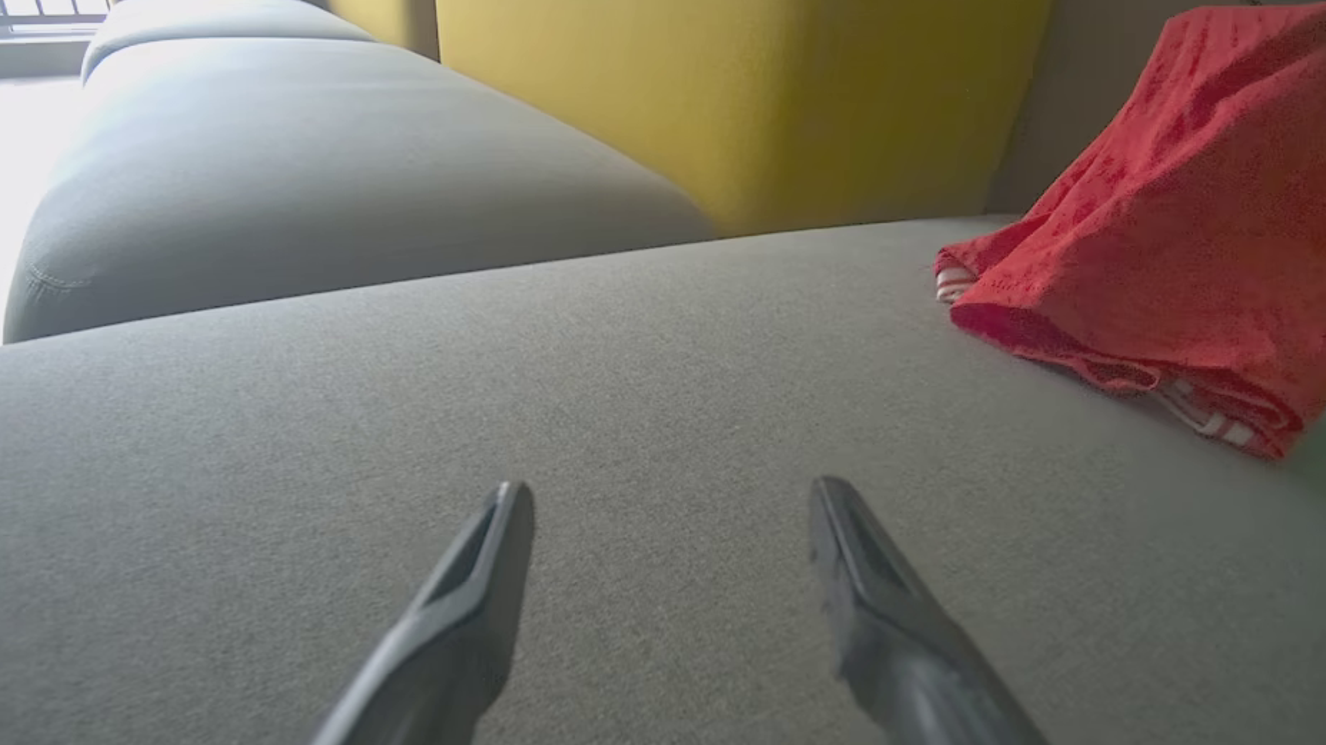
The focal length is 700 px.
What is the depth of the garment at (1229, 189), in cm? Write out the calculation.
True span ≈ 18.6 cm
Edge pixels: (1145, 391), (1306, 6)
Span in pixels = √((1306 - 1145)² + (391 - 6)²) = 417 px
Distance from the camera = focal length · true span / span in pixels = 700 · 18.6 / 417 = 31.2 cm
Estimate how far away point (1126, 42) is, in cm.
65.1
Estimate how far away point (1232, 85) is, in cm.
30.8
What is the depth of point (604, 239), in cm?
61.8
